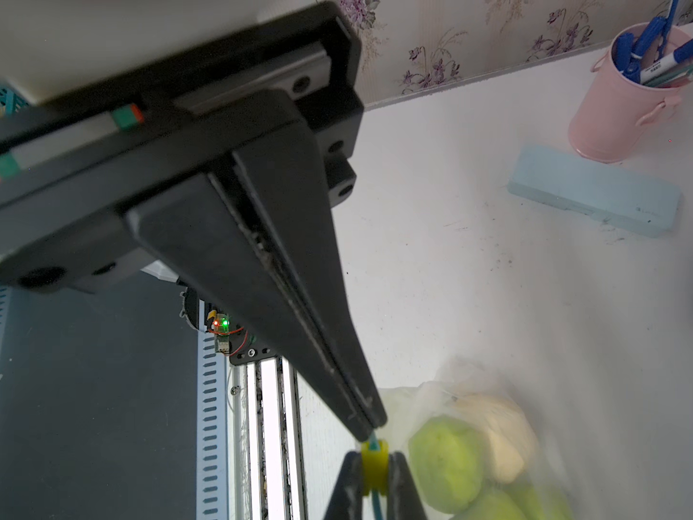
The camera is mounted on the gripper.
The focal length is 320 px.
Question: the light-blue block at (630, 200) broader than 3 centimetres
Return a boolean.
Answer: True

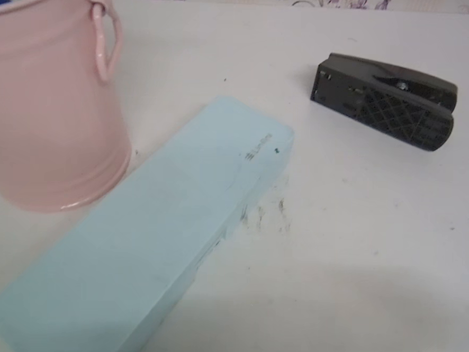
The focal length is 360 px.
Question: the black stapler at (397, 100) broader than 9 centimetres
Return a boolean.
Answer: False

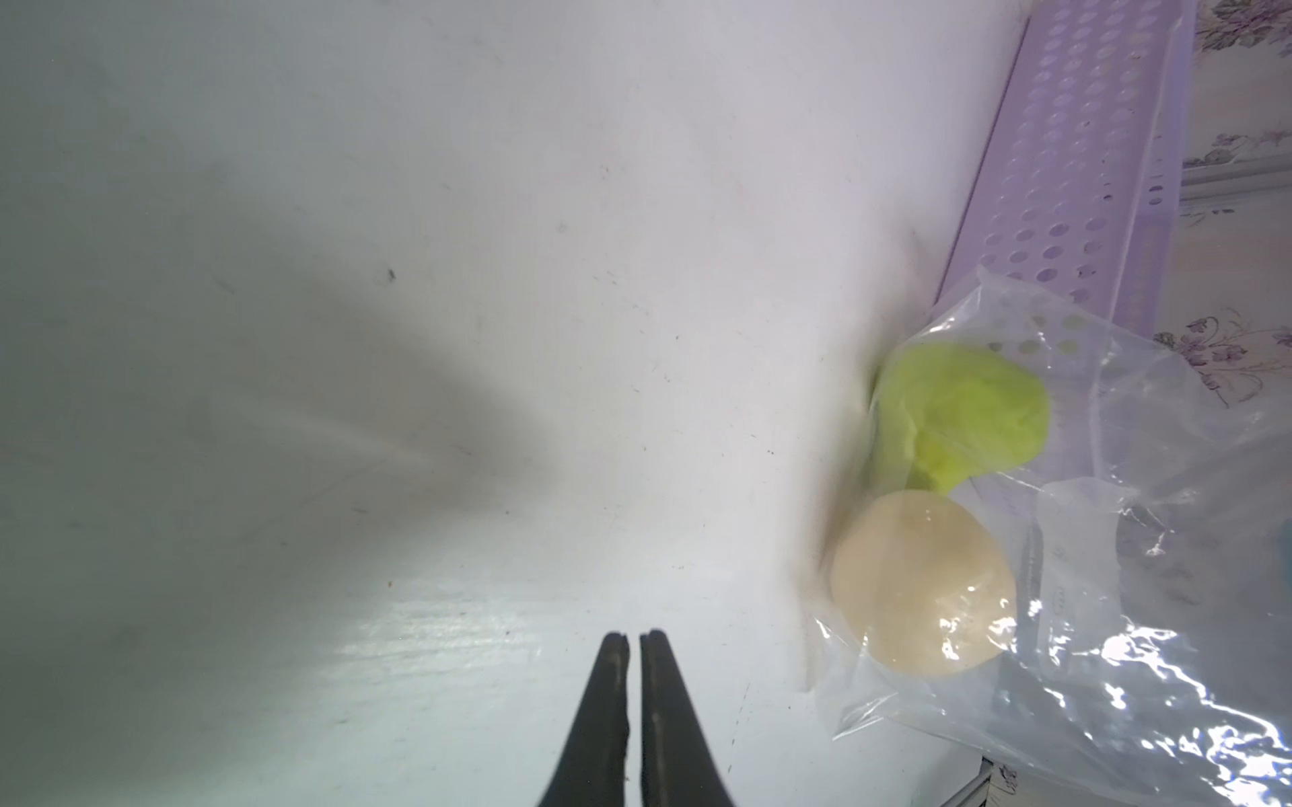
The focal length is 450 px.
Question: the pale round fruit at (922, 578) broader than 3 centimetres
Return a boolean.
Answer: True

